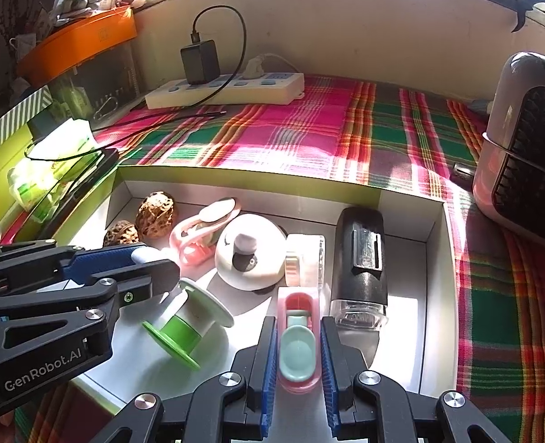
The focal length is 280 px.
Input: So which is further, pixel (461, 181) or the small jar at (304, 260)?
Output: pixel (461, 181)
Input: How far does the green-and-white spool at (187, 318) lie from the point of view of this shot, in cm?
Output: approx. 11.3 centimetres
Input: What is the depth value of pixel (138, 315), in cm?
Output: approx. 14.3 centimetres
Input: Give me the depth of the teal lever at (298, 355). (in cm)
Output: approx. 9.6 centimetres
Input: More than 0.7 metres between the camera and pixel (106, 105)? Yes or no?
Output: no
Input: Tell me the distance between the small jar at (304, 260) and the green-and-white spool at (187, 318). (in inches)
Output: approx. 2.4 inches
